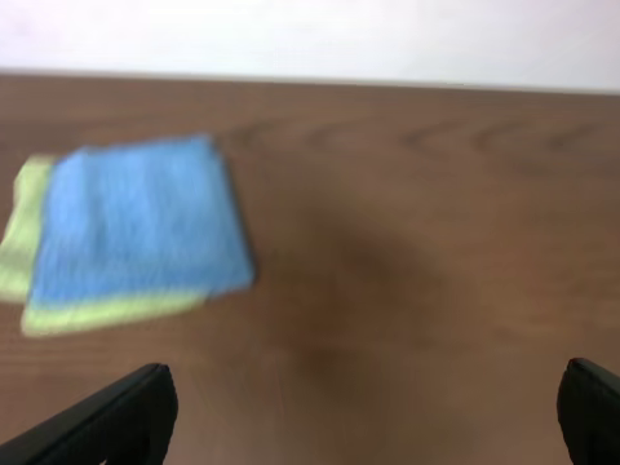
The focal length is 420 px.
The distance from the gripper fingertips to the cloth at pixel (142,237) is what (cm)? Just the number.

30.6

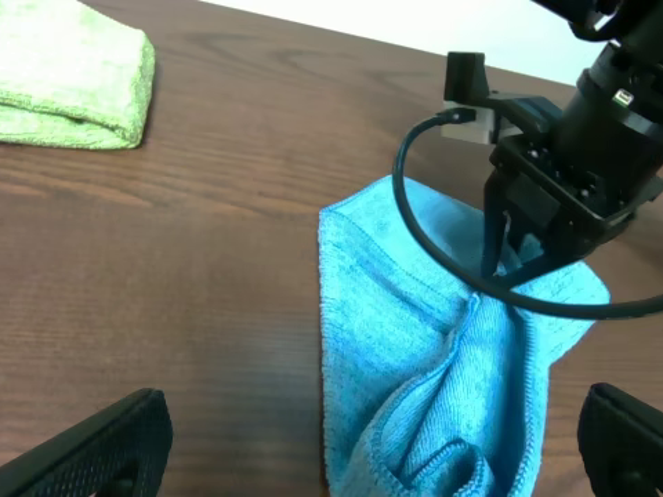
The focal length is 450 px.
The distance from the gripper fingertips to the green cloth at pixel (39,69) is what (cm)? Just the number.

34.0

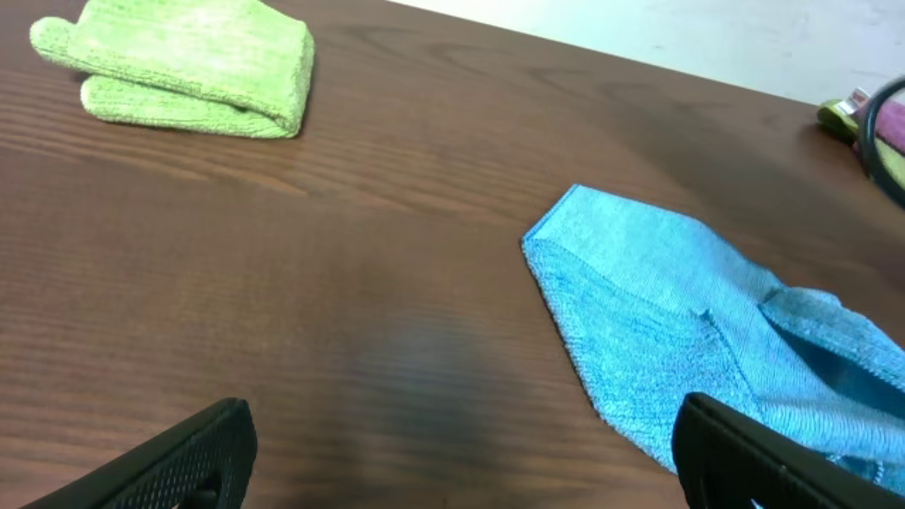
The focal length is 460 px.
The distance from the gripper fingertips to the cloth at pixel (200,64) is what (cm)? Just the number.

32.3

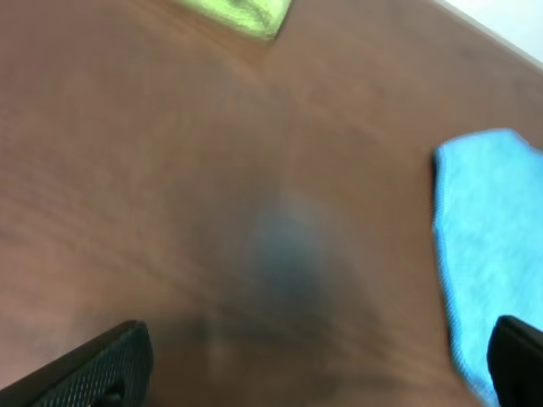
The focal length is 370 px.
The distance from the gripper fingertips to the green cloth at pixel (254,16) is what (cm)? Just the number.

29.1

